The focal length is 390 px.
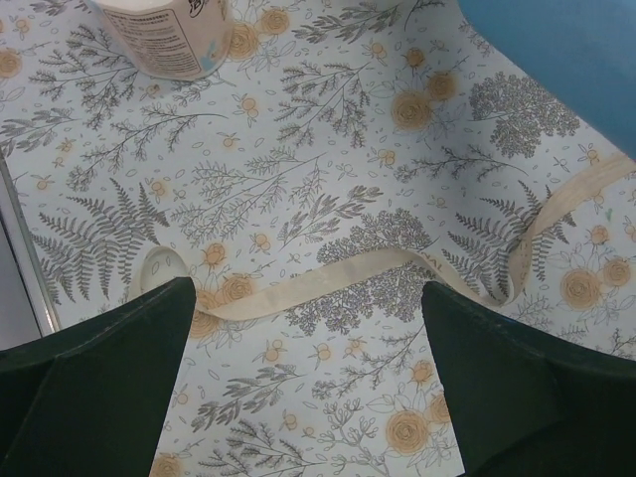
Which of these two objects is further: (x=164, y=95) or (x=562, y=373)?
(x=164, y=95)

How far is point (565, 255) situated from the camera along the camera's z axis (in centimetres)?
37.5

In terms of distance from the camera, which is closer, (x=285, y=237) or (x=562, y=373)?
(x=562, y=373)

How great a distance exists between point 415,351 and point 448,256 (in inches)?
3.70

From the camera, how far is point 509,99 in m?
0.39

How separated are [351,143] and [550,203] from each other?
20.3cm

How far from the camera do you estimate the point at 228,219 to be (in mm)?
364

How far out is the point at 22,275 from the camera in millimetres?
356

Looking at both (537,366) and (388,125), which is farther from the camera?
(388,125)

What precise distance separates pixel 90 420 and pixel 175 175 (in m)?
0.31

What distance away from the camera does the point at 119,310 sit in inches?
4.19

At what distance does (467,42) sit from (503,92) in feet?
0.20

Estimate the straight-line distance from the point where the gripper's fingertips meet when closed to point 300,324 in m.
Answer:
0.22

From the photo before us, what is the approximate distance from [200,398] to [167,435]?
0.142 feet

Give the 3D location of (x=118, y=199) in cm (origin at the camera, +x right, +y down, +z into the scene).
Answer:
(-17.9, -4.0, 36.2)

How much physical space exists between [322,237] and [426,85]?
182mm

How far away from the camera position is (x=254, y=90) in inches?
14.76

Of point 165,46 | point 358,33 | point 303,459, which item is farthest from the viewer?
point 358,33

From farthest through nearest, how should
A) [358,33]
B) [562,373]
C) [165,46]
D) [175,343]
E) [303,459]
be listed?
[358,33] → [303,459] → [165,46] → [175,343] → [562,373]

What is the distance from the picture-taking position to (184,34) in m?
0.30

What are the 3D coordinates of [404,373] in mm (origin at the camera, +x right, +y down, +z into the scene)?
(88, 121, 360)

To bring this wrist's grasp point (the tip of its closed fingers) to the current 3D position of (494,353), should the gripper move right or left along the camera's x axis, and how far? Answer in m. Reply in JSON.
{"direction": "right", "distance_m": 0.045}

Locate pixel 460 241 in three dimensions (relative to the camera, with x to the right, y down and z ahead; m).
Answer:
(0.144, 0.000, 0.371)

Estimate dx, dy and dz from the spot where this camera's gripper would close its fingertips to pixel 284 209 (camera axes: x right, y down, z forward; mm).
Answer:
(-23, -49, 218)

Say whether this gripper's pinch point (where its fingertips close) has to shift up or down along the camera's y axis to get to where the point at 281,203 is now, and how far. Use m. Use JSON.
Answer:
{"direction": "up", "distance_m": 0.055}

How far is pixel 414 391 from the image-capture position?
35.9 centimetres

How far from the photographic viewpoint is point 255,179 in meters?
0.37
